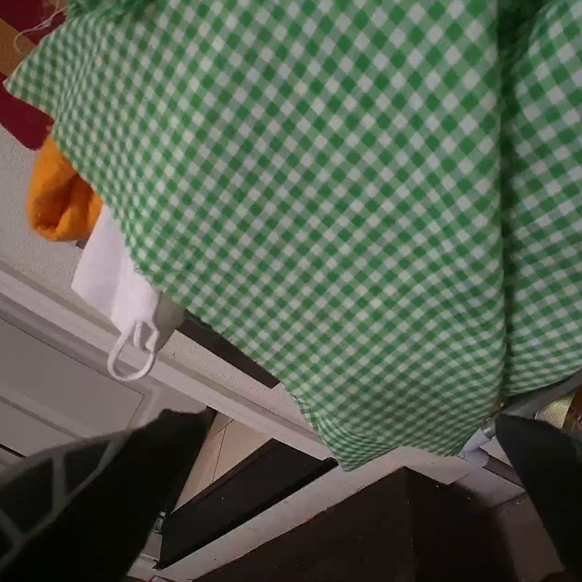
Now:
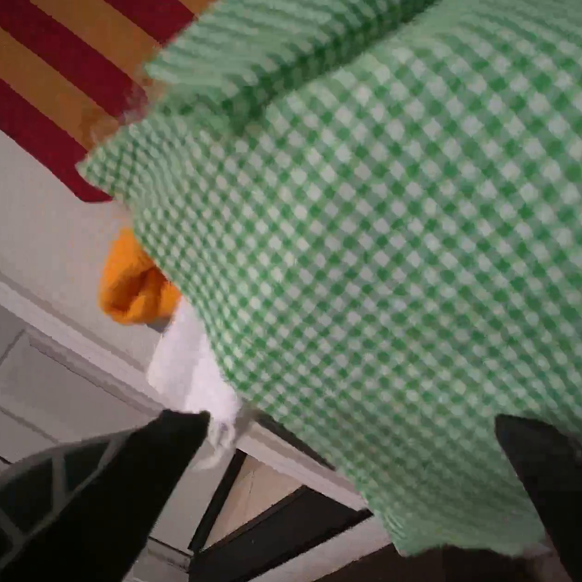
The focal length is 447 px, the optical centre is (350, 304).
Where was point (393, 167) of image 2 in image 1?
[277, 30]
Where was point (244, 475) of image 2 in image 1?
[214, 434]
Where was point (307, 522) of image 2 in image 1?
[275, 475]
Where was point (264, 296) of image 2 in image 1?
[168, 178]
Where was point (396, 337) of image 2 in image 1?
[296, 213]
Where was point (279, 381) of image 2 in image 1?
[191, 270]
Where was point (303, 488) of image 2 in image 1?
[271, 442]
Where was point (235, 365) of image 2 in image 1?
[148, 256]
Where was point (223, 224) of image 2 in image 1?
[129, 111]
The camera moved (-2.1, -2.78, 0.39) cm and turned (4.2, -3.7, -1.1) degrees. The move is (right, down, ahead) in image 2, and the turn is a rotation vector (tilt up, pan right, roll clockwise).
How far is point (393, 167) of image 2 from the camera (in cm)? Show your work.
In image 1: (277, 30)
Lens distortion: too large to triangulate
Depth ≈ 11.0 cm
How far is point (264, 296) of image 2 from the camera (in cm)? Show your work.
In image 1: (168, 178)
Lens distortion: small
Without the rotation = (168, 178) rotated by (-4.2, 3.7, 1.1) degrees = (206, 212)
Parallax in y = 212 - 296 = -84 px
Pixels from centre = 212 - 304 = -92 px
Depth = (focal length · move down - pixels from centre · move ahead) / parallax = (447 · (-2.78) - (-92) · 0.39) / (-84) = (-1242.66 - (-35.88)) / (-84) = -1206.78 / (-84) = 14.4 cm
